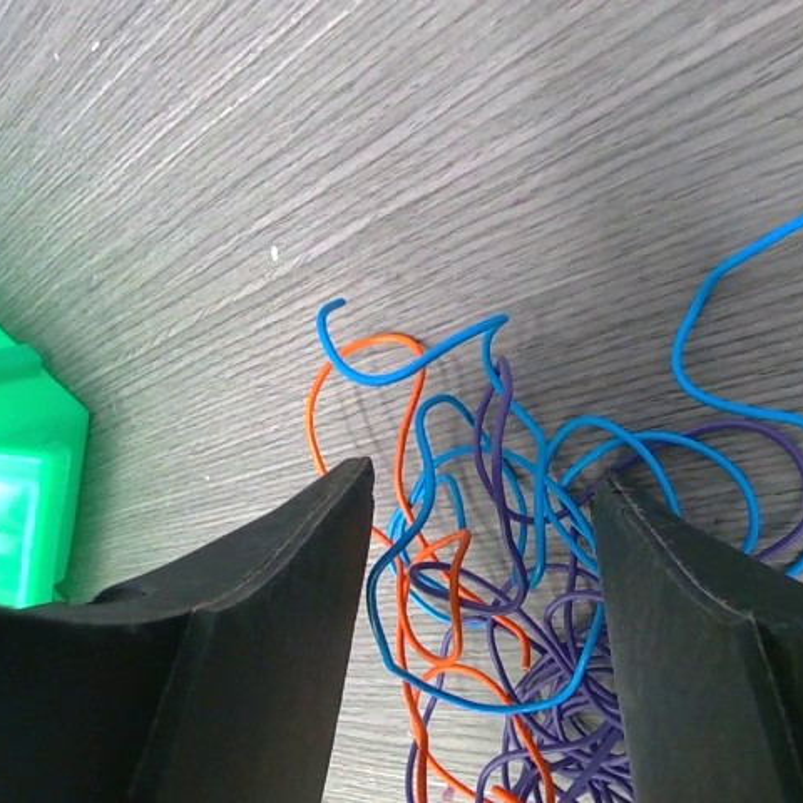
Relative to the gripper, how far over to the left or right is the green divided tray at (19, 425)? Left: 16.7 cm
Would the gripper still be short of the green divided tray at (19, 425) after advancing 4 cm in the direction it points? Yes
